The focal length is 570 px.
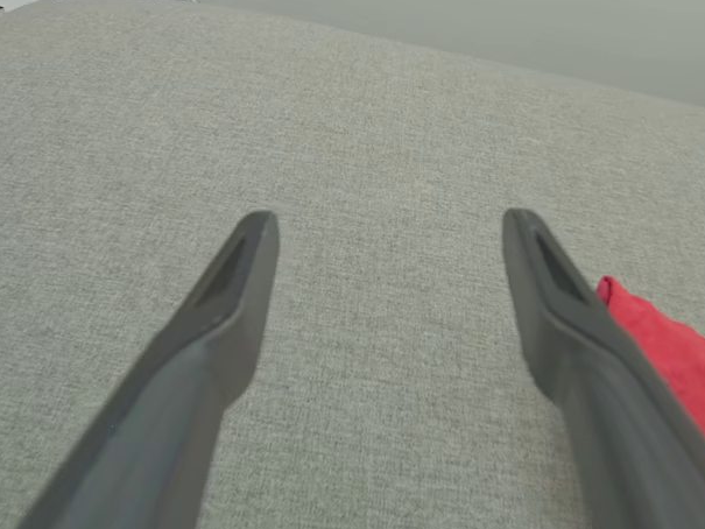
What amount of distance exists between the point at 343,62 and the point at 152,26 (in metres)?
0.137

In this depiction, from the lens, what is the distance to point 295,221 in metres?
0.263

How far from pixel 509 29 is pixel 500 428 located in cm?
54.0

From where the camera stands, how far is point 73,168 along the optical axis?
272mm

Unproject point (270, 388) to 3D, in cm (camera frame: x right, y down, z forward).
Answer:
(-2.9, 4.4, 21.3)

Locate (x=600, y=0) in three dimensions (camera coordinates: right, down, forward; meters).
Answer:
(0.272, -0.288, 0.580)

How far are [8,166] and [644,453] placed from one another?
29.3 centimetres

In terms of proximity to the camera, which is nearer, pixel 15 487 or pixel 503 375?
pixel 15 487

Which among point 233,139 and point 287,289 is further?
point 233,139

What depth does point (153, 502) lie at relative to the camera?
6.5 cm

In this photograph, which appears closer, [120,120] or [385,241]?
[385,241]

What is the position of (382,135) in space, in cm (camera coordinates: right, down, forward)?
(1.7, -7.4, 31.7)

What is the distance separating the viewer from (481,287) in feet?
0.830

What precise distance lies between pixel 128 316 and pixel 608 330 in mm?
189

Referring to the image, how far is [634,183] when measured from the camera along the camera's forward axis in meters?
0.320

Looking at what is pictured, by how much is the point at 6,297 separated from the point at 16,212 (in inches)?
1.87

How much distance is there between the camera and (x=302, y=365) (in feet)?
0.722

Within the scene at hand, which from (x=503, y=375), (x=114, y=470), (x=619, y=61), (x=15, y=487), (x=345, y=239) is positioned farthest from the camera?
(x=619, y=61)

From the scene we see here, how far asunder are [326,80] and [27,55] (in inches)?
7.36

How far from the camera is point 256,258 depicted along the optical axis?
94mm

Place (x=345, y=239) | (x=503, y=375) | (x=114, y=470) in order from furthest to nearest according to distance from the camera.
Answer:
(x=345, y=239)
(x=503, y=375)
(x=114, y=470)

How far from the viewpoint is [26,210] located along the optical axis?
25.1 cm

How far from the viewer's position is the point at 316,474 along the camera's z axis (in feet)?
0.650
